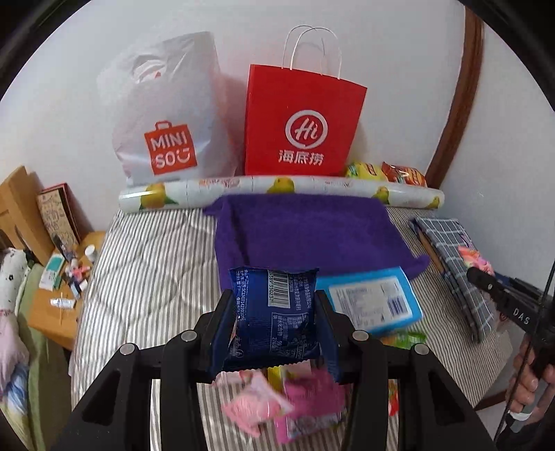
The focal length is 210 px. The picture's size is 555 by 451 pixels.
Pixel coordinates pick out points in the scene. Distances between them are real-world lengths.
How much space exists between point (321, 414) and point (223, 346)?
15.4 cm

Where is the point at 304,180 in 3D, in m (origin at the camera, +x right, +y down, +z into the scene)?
(0.059, -0.118, 0.406)

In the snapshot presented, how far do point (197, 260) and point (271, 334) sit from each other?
0.843ft

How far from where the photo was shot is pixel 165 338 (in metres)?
0.23

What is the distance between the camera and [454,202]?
22.23 inches

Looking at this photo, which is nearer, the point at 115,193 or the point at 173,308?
the point at 173,308

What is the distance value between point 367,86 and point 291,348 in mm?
597

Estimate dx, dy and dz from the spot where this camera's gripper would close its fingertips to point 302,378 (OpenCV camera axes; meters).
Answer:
(0.029, 0.105, 0.052)

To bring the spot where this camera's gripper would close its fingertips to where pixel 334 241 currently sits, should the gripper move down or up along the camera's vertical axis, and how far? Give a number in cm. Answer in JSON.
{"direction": "up", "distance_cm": 3.3}

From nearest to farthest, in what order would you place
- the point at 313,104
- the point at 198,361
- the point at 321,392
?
1. the point at 198,361
2. the point at 321,392
3. the point at 313,104

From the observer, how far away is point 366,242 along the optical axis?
15.37 inches

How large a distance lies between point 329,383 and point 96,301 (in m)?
0.34

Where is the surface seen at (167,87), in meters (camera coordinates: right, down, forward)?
(-0.160, -0.231, 0.229)

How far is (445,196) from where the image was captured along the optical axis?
23.65 inches

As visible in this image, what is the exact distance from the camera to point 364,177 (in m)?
0.50

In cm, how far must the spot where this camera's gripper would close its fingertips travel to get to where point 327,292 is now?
12.9

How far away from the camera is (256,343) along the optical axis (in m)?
0.09

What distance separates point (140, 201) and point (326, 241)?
35.8cm

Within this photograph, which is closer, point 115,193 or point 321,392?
point 321,392

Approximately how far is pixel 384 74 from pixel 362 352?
629 millimetres

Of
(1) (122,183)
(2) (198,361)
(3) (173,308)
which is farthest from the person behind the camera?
(1) (122,183)

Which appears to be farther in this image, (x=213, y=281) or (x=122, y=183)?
(x=122, y=183)

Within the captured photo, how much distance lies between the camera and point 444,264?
0.35 m

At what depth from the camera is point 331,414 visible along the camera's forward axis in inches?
5.77

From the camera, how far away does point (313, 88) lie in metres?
0.31

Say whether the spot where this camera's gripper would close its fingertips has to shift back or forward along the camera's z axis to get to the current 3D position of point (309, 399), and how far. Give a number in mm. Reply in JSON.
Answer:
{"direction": "forward", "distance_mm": 29}

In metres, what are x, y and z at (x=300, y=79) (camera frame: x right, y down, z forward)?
(0.046, -0.282, 0.291)
